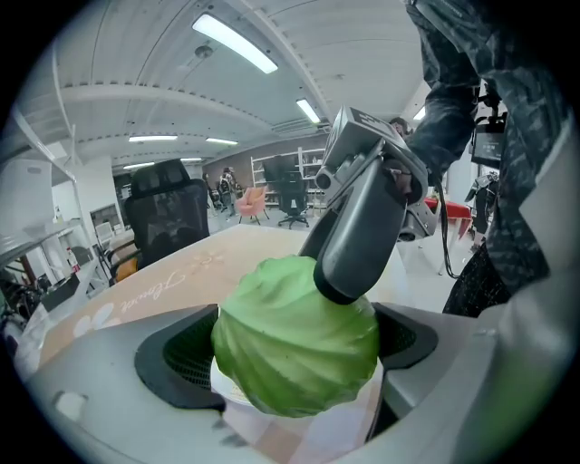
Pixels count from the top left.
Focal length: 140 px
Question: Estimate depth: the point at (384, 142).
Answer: Looks like 3.3 inches.

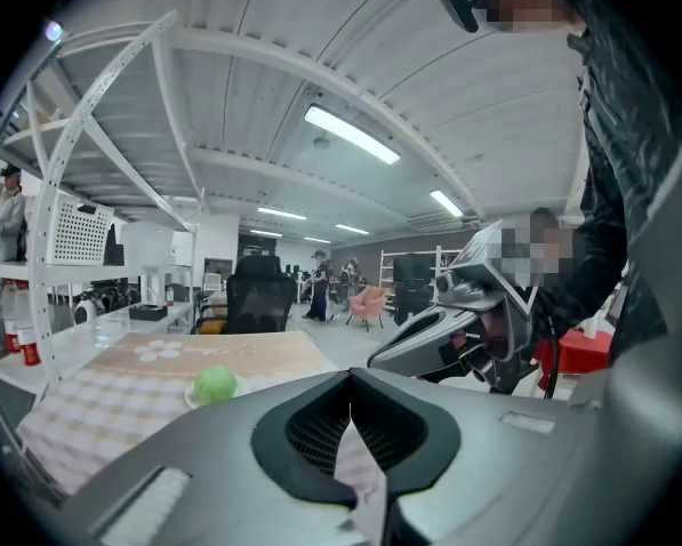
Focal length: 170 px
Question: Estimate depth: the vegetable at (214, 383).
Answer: Looks like 10.8 inches.

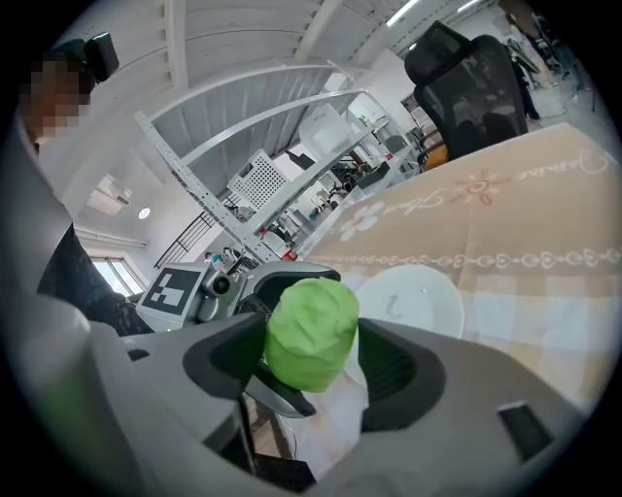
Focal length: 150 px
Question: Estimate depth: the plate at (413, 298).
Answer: Looks like 5.8 inches.

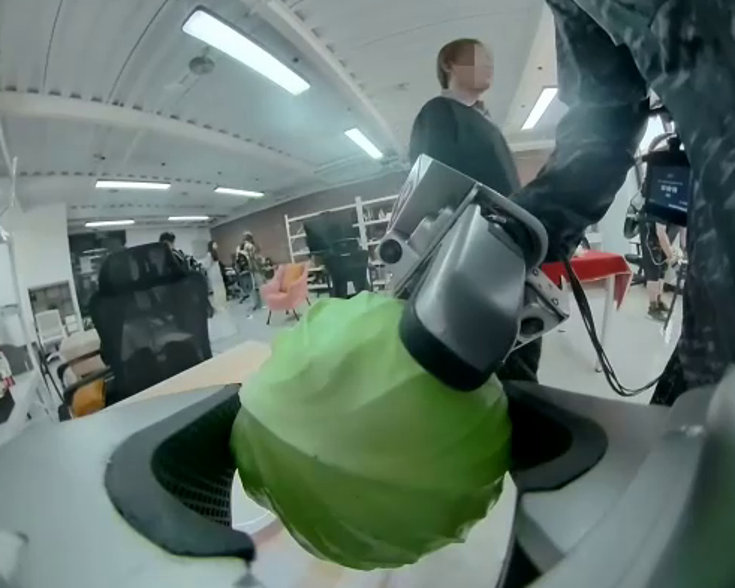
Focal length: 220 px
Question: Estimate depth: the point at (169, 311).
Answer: Looks like 29.8 inches.

